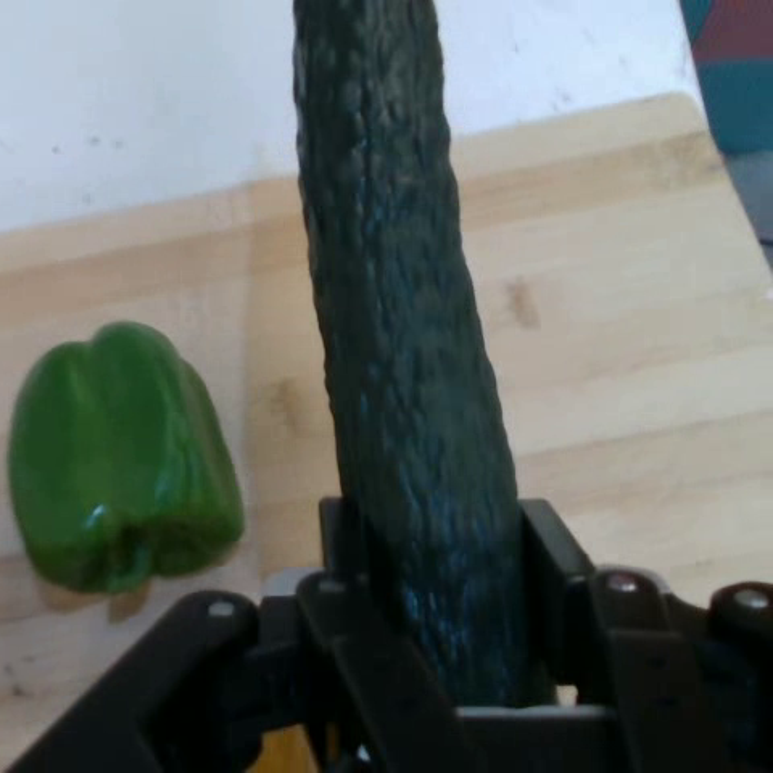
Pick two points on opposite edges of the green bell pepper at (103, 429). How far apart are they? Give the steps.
Real size: about 8.2 cm
Endpoints: (75, 343), (152, 574)
Size in pixels = sqrt((152 - 75)^2 + (574 - 343)^2) = 243 px
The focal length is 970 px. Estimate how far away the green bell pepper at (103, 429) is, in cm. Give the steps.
Depth = focal length * real size / size in pixels = 970 * 8.2 / 243 = 32.7 cm
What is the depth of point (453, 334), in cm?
16.4
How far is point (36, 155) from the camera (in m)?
0.449
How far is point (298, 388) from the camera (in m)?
0.380
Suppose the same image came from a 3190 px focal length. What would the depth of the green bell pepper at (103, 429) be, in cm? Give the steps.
Depth = focal length * real size / size in pixels = 3190 * 8.2 / 243 = 107.6 cm
